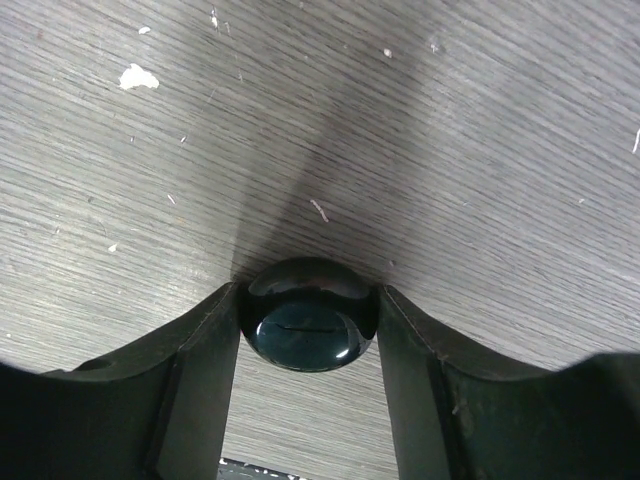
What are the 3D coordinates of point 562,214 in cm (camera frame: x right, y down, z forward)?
(8.1, -1.0, 12.8)

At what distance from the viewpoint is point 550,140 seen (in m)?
0.114

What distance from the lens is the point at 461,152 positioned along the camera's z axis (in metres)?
0.117

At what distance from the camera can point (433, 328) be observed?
9.7cm

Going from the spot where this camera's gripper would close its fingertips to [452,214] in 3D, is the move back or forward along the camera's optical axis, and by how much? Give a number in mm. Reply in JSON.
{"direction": "back", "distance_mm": 20}

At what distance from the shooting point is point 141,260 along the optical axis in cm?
14.4

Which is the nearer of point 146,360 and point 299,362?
point 146,360

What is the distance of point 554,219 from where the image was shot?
12.9cm

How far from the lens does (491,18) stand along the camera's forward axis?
9.6 centimetres

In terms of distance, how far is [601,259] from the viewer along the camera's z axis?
0.452ft

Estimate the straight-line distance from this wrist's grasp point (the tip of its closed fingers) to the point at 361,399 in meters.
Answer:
0.075

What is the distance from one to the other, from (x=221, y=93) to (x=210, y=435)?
0.305ft

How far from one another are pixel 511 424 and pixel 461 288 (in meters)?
0.101

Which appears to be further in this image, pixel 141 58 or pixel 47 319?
pixel 47 319

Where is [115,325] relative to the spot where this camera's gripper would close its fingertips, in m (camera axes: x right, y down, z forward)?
(-0.082, 0.016, 0.015)

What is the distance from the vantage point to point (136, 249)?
0.141 m

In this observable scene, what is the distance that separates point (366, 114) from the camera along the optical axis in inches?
4.36

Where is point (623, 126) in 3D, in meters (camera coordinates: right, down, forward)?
(0.088, -0.034, 0.111)

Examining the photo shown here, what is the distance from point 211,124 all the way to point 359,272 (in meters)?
0.072

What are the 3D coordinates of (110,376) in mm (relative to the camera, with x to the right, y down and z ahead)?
(-32, 21, 61)

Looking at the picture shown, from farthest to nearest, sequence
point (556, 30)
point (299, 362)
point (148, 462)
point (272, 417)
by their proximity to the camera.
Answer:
point (272, 417)
point (299, 362)
point (556, 30)
point (148, 462)

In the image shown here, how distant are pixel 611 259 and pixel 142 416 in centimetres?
15.4

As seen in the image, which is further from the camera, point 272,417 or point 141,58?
point 272,417

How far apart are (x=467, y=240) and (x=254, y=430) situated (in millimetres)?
152

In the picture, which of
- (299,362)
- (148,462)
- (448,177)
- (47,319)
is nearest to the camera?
(148,462)

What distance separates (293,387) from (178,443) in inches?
4.34

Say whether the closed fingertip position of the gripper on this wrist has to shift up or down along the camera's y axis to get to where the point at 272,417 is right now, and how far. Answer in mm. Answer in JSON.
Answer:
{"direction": "down", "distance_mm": 71}
